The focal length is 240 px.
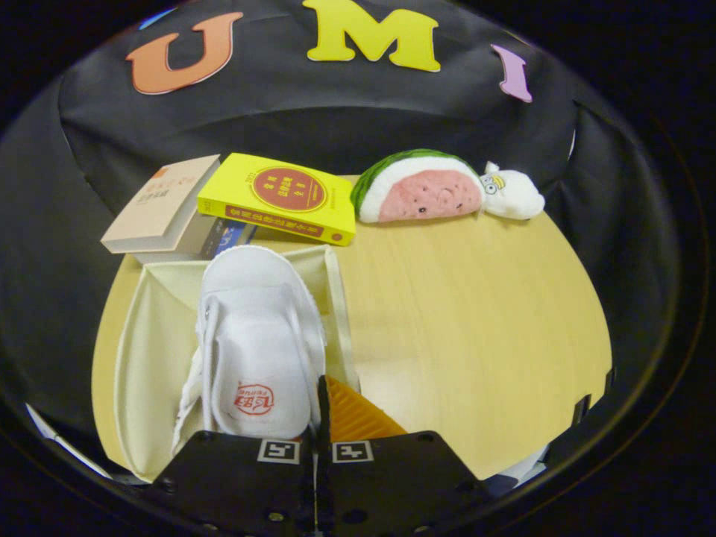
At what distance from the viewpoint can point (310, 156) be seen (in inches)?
23.48

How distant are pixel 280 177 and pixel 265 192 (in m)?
0.066

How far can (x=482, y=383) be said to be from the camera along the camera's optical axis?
271 millimetres

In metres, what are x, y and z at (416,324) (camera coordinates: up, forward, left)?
(-0.092, 0.332, -0.086)

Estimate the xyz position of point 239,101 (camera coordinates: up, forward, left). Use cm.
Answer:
(49.0, 39.8, 26.9)

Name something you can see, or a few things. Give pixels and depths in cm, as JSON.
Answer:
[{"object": "watermelon plush", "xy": [419, 190], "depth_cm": 39.7}, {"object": "beige book", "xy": [159, 206], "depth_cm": 28.6}, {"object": "round pale wooden table", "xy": [472, 321], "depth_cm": 34.0}, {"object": "yellow book", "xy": [278, 198], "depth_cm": 36.0}, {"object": "open cream storage box", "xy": [154, 350], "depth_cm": 16.2}, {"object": "small white plush", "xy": [513, 195], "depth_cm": 45.4}]

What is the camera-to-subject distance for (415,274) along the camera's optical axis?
0.393 metres

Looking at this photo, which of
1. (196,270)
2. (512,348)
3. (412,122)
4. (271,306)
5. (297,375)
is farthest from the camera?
(412,122)

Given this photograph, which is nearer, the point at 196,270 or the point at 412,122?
the point at 196,270

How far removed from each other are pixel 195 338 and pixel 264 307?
0.634ft

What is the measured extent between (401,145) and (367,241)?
16.48 inches

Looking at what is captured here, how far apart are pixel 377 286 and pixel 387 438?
30.9 centimetres

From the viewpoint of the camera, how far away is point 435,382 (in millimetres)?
274

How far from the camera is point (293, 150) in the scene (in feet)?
1.855

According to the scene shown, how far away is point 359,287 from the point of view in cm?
36.7

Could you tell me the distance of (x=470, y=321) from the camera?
1.111ft

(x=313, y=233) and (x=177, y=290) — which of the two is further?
(x=313, y=233)

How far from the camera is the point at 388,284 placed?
375mm
